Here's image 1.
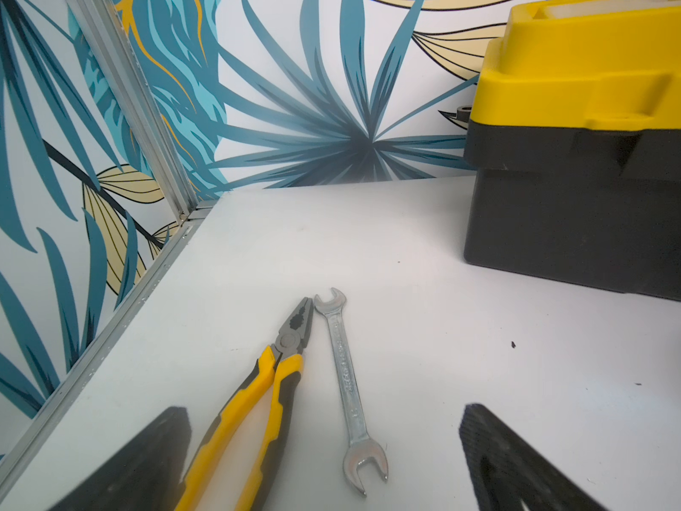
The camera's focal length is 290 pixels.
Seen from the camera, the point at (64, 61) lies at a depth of 29.7 cm.
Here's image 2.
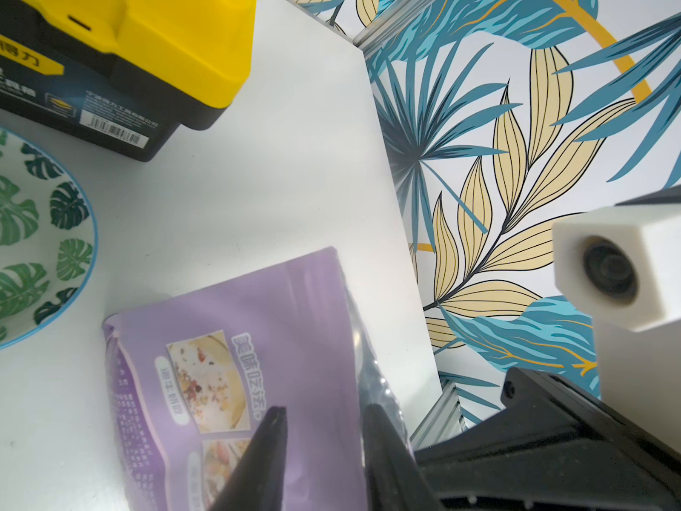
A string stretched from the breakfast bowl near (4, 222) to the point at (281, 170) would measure 26.8 cm.
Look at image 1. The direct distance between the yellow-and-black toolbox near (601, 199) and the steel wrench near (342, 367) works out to 21.1 cm.
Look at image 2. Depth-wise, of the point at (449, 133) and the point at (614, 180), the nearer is the point at (614, 180).
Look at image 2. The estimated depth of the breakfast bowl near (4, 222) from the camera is 17.5 cm.
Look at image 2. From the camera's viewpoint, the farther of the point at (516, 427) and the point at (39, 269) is the point at (39, 269).
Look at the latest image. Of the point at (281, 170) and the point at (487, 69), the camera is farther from the point at (487, 69).
